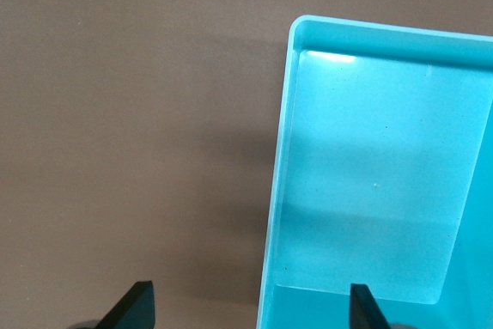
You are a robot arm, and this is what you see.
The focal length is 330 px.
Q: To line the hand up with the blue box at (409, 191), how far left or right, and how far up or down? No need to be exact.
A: About 7 inches right and 0 inches up.
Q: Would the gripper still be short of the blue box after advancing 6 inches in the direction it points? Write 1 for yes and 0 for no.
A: 1
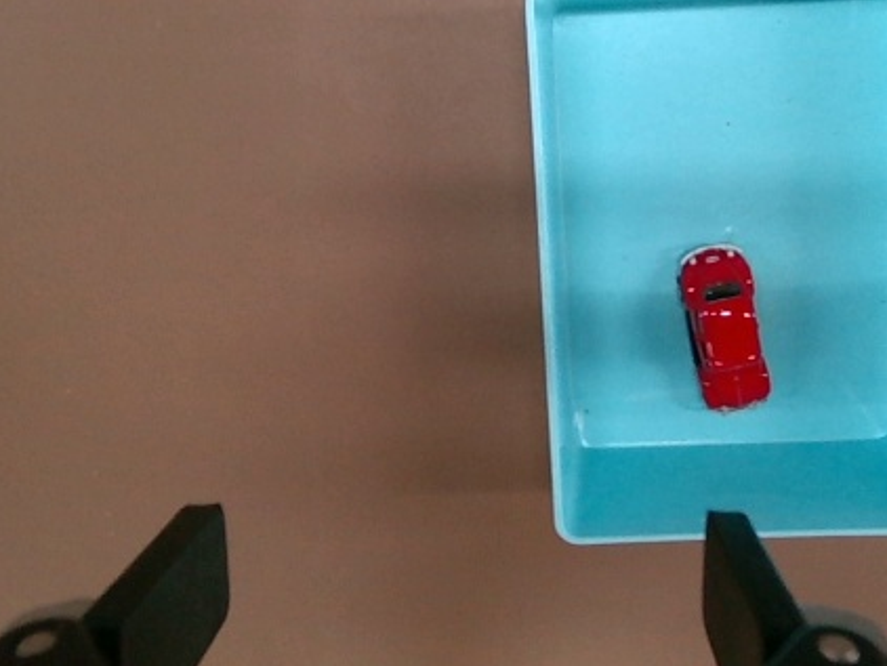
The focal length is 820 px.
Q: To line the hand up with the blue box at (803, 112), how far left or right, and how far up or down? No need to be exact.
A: About 7 inches right and 4 inches up.
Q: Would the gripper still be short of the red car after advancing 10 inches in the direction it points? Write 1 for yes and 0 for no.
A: 1
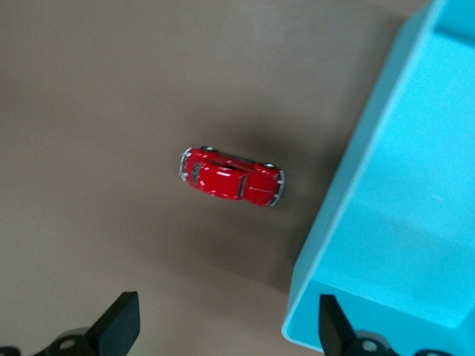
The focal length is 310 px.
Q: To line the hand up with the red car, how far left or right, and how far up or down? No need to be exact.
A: About 1 inch left and 2 inches up.
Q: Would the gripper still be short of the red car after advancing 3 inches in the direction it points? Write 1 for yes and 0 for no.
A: 1
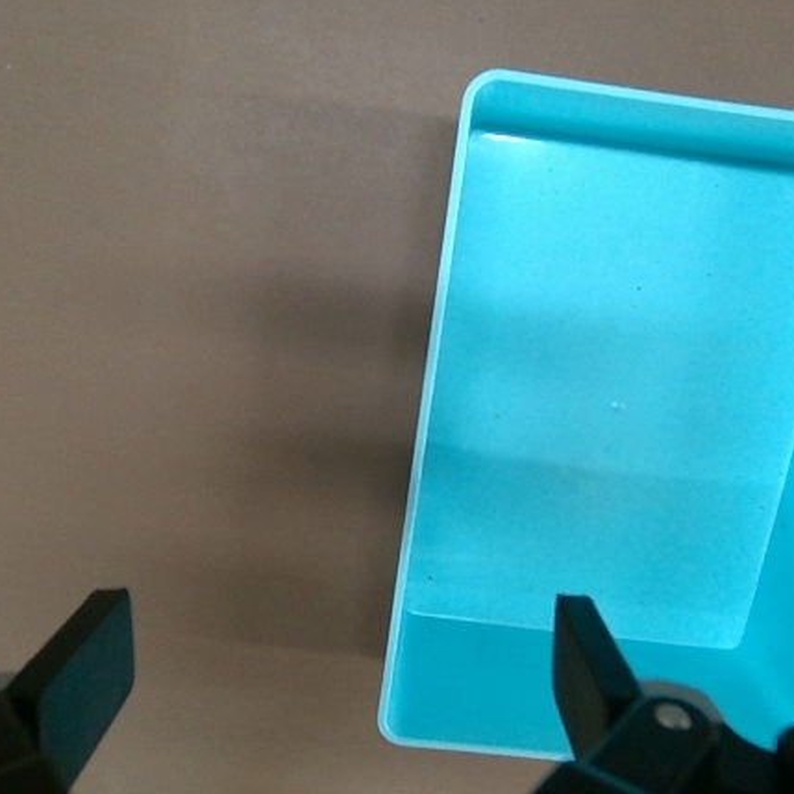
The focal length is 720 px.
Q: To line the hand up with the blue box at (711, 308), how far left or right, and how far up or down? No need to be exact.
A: About 8 inches right and 2 inches up.
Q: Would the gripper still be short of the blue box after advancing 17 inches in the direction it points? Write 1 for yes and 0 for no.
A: 0
